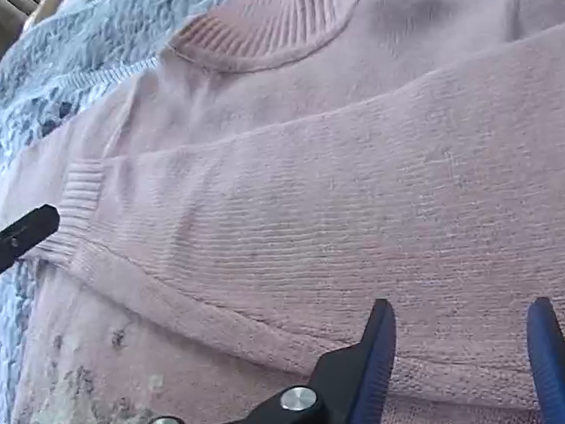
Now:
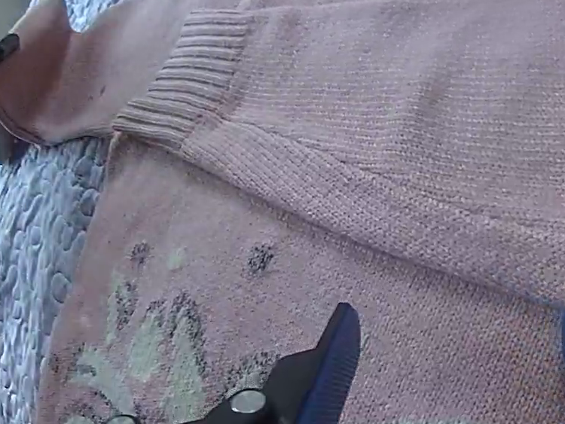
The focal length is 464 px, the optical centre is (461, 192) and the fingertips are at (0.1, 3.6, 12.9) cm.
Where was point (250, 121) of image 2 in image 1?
[104, 245]
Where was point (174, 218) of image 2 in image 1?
[73, 316]
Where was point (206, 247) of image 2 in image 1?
[90, 333]
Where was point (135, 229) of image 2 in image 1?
[53, 325]
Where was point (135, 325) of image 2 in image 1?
[58, 389]
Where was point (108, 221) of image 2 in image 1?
[38, 321]
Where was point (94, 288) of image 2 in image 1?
[34, 370]
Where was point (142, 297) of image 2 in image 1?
[60, 371]
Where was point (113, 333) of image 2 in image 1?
[47, 397]
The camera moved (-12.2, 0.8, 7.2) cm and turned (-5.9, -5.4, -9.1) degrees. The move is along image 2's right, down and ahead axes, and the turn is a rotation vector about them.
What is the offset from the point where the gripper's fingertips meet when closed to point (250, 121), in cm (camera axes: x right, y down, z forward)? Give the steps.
Match in image 1: (104, 245)
Lens distortion: too large to triangulate
Estimated depth ~ 20.7 cm
Right of the camera ~ -10.2 cm
Down from the camera ~ -3.5 cm
Offset = (right, down, depth) - fingertips = (-10.2, -3.5, 20.7) - (0.1, 3.6, 12.9) = (-10.3, -7.1, 7.8) cm
Between the fingers? no
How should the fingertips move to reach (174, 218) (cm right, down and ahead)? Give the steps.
Match in image 1: (73, 316)
Lens distortion: too large to triangulate
Estimated depth ~ 19.6 cm
Right of the camera ~ -14.1 cm
Down from the camera ~ 1.3 cm
Offset = (right, down, depth) - fingertips = (-14.1, 1.3, 19.6) - (0.1, 3.6, 12.9) = (-14.2, -2.3, 6.7) cm
Between the fingers? no
